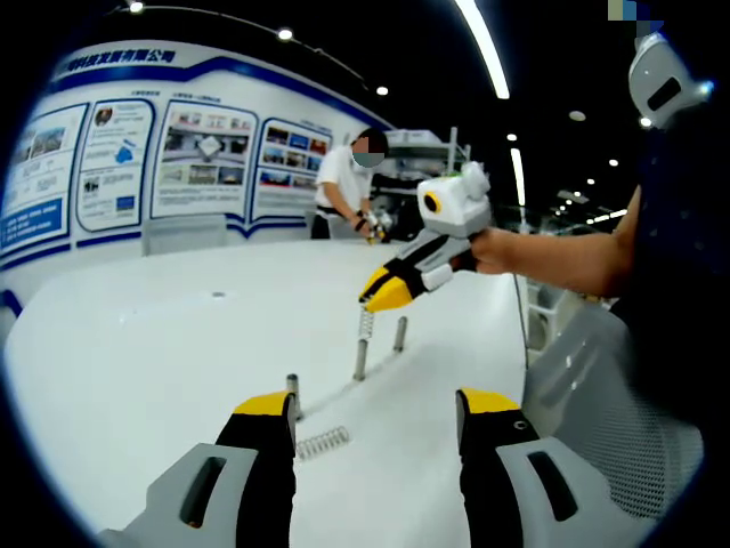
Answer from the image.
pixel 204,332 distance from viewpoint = 33 cm.
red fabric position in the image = Red fabric not visible.
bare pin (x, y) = 293,381
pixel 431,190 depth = 25 cm.
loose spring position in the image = 322,441
